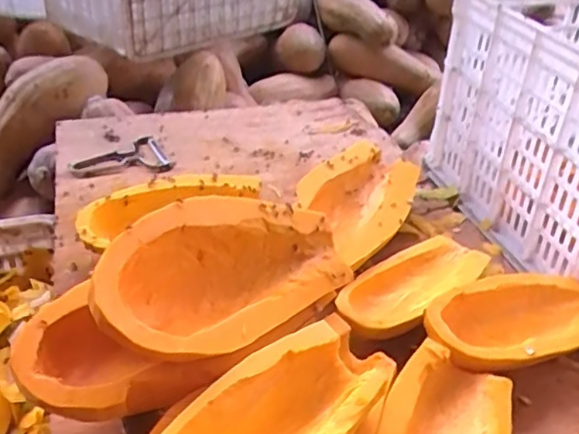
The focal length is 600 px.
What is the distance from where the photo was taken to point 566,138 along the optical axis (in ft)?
2.204

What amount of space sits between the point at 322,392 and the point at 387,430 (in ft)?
0.208

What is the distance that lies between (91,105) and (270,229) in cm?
59.1

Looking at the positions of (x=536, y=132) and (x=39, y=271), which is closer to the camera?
(x=536, y=132)

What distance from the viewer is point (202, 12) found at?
124.7 cm

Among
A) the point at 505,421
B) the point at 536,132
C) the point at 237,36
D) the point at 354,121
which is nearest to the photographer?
the point at 505,421

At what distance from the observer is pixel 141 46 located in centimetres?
115.0

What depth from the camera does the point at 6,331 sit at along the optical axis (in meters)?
0.716

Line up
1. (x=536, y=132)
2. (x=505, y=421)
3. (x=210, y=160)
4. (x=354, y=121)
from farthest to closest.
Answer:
(x=354, y=121) → (x=210, y=160) → (x=536, y=132) → (x=505, y=421)

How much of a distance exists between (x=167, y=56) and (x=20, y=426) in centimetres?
78.8

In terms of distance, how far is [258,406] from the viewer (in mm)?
479

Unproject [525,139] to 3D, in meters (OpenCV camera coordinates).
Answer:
(0.291, -0.095, 0.746)

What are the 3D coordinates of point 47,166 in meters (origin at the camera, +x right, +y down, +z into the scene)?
(-0.408, -0.085, 1.018)

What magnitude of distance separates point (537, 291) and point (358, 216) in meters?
0.249

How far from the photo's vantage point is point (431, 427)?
1.801 ft

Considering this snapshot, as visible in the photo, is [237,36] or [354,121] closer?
[354,121]

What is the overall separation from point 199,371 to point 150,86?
89.8cm

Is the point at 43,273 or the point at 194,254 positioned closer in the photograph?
the point at 194,254

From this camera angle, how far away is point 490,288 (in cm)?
65.0

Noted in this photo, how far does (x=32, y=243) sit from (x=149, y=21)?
49.9 cm

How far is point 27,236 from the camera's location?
82.6 centimetres

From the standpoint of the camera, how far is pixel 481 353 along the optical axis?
58.3 cm

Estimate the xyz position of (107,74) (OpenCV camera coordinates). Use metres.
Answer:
(-0.354, -0.278, 1.178)
